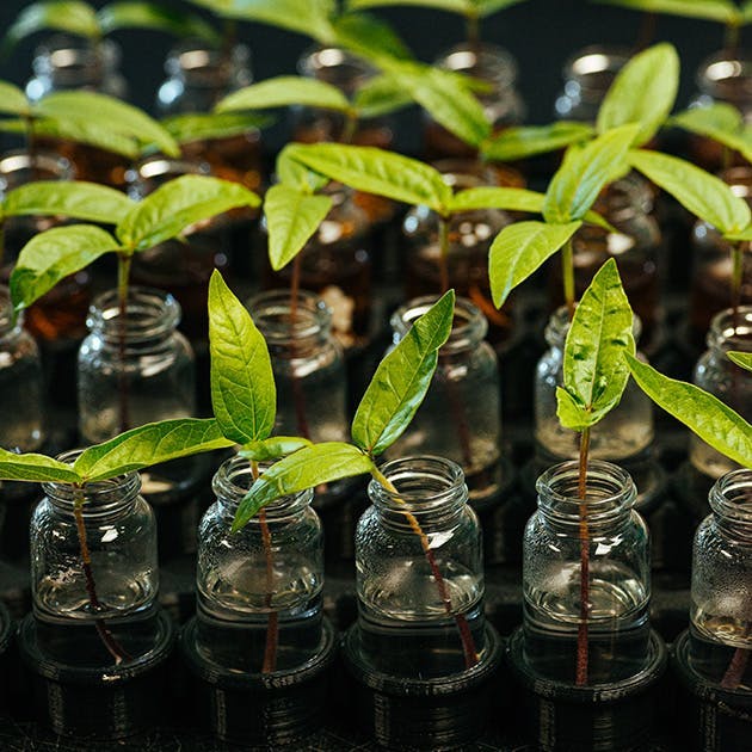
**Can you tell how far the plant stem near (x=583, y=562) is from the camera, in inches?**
Roughly 23 in from the viewpoint.

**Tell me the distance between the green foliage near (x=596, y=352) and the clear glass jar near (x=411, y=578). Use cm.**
About 6 cm, straight-line.

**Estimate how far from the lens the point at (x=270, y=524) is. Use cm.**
Somewhere near 58 cm.

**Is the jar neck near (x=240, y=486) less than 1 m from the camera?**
yes

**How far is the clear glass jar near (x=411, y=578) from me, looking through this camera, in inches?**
Roughly 23 in from the viewpoint.

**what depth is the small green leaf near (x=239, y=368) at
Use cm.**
Around 57 cm.

